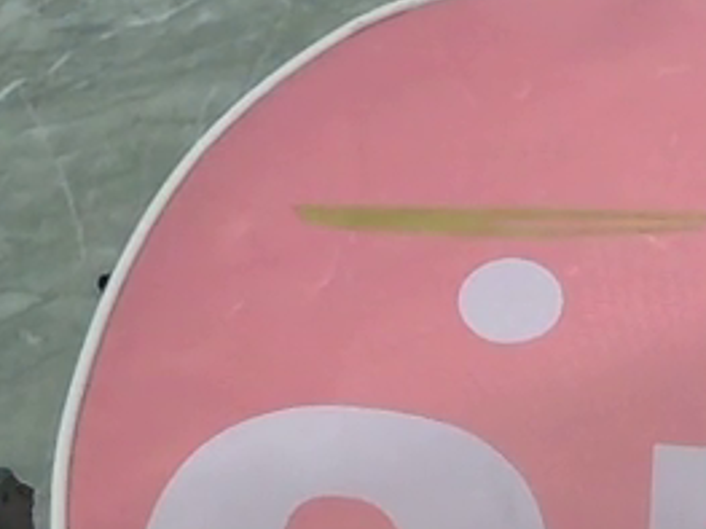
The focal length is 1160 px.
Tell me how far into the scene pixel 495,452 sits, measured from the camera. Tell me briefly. Looks like 211 millimetres.
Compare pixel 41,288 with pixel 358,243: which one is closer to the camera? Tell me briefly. Pixel 358,243 is nearer the lens.
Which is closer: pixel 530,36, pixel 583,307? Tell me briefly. The nearer one is pixel 583,307.
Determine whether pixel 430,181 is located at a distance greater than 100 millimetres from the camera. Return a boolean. True
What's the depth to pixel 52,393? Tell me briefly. Roughly 269 millimetres from the viewpoint.
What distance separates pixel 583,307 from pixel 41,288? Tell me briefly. Approximately 135 millimetres.
